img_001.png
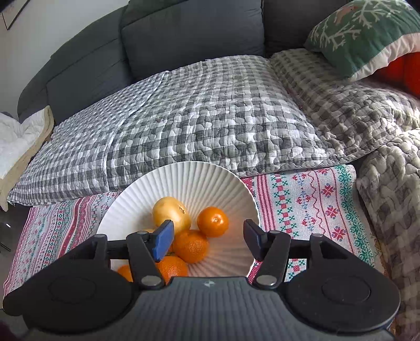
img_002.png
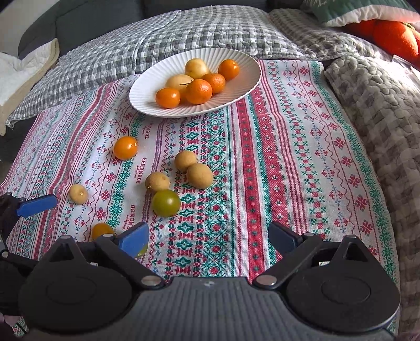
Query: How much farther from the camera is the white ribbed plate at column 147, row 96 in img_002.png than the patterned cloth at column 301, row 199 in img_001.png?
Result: 7.4 centimetres.
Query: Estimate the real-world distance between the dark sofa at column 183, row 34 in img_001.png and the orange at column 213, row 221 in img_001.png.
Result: 65.1 centimetres.
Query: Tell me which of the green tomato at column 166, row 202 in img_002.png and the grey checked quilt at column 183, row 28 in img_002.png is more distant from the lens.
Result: The grey checked quilt.
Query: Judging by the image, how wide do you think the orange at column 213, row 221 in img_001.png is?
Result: 3.2 centimetres.
